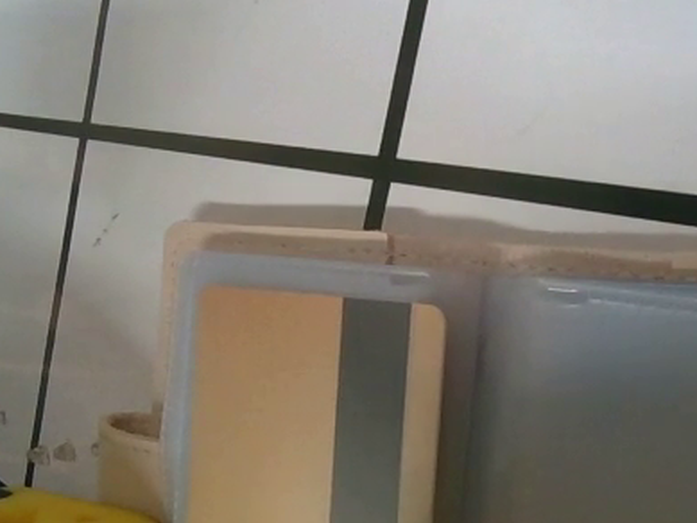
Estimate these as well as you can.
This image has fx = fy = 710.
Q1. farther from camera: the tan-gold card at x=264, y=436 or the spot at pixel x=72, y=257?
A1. spot at pixel x=72, y=257

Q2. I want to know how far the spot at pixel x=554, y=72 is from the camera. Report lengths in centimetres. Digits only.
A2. 10

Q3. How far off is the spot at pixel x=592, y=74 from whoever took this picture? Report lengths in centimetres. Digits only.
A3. 10

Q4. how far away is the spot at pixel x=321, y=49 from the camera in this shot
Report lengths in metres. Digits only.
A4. 0.13

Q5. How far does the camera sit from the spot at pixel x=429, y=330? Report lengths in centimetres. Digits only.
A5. 10

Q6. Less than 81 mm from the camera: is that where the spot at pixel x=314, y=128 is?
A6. no

